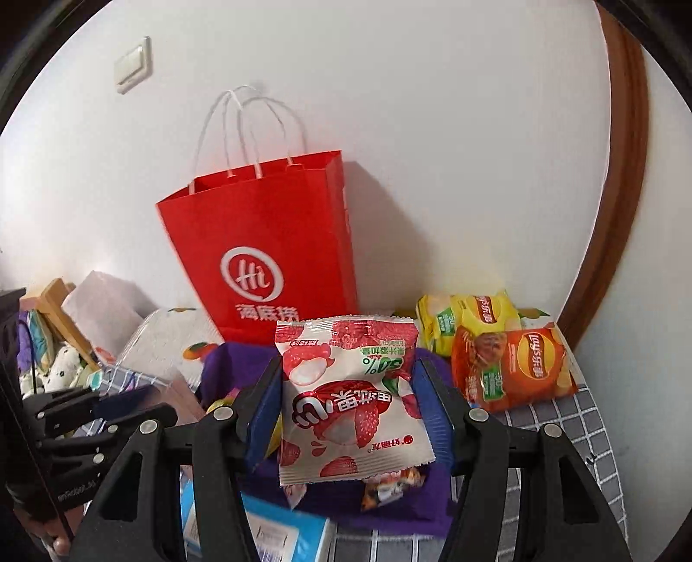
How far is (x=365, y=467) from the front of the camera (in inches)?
3.57

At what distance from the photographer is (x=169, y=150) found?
306 mm

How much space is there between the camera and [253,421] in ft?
0.240

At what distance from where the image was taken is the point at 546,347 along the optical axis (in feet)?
0.930

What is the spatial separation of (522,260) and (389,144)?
303 mm

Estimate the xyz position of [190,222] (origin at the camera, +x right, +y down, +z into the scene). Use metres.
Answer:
(-0.195, -0.087, 0.271)

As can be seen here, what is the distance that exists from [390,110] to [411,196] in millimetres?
128

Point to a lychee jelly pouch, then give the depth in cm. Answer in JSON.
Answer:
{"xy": [350, 398], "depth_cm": 10.0}

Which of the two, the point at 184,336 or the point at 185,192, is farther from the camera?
the point at 184,336

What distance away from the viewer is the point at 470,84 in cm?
23.7

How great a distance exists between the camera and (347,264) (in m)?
0.351

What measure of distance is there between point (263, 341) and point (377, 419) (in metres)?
0.332

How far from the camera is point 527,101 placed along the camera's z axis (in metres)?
0.234

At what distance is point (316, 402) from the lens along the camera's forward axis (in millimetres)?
98

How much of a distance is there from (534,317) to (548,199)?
0.221 meters

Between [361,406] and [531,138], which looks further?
[531,138]

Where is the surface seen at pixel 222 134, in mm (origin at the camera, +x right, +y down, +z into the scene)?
(-184, -229, 299)

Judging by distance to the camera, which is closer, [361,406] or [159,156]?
[361,406]
